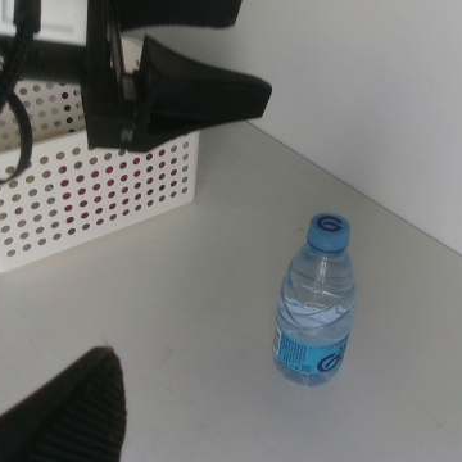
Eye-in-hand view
Query: How wide does the bottle at (316, 303) measure? Report lengths in cm. Round it.
Result: About 6 centimeters.
Query: What is the distance between the camera and the bottle at (316, 303)? Report lengths in cm. Round it.
Result: About 46 centimeters.
